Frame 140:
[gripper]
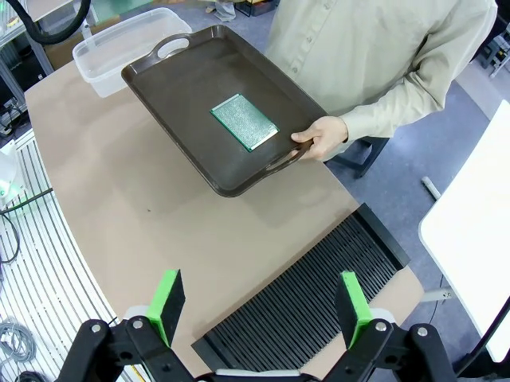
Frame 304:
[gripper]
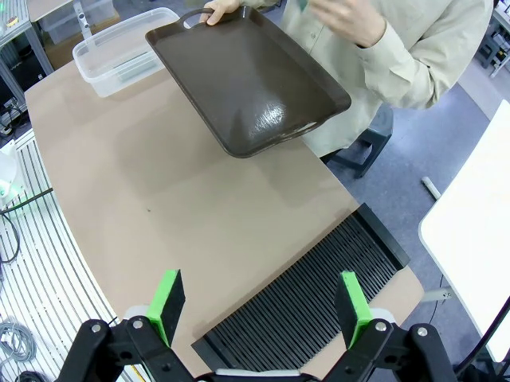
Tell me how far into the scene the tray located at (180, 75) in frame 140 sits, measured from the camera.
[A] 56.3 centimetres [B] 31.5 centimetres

A

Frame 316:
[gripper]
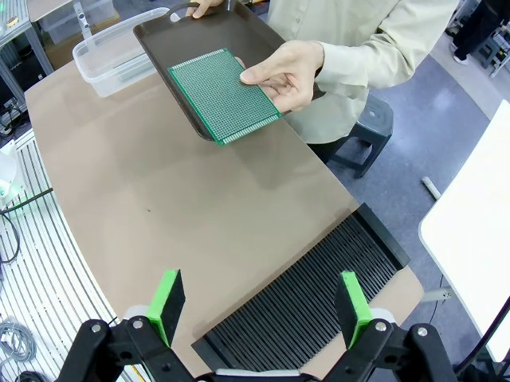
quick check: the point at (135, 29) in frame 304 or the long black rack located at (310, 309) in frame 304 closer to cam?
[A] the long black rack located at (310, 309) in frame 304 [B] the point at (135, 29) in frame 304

A

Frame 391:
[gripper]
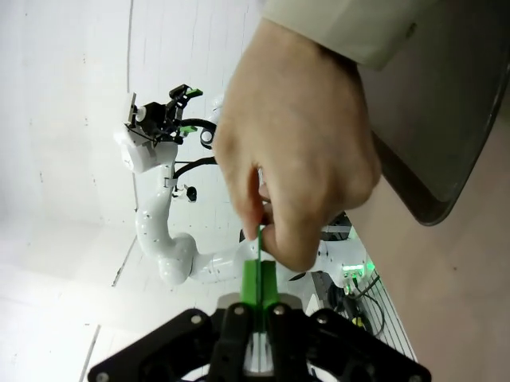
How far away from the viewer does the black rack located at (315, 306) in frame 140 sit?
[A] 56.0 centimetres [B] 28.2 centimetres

A

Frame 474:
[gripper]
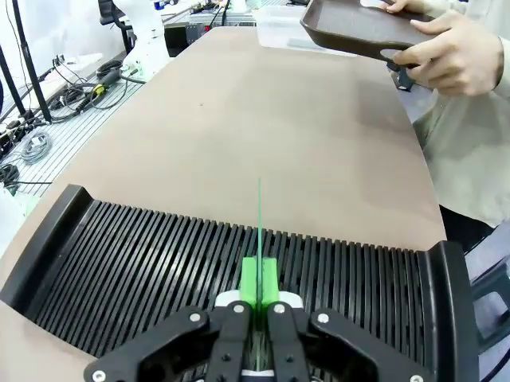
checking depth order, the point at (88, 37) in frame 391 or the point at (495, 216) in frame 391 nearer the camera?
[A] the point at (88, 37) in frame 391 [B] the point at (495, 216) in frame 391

B

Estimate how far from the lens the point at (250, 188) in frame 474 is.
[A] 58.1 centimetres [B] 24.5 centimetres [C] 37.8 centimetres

C

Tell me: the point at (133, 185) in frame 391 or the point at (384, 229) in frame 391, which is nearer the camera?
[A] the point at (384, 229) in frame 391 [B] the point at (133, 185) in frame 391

A

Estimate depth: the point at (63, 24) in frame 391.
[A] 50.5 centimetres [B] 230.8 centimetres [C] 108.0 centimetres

B

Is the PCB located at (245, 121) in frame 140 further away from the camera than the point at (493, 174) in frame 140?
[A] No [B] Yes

A

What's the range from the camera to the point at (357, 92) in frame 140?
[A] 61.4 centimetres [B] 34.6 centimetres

A

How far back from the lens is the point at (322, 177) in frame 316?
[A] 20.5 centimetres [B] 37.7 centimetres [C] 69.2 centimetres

C

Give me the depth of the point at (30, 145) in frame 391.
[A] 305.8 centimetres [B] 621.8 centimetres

A

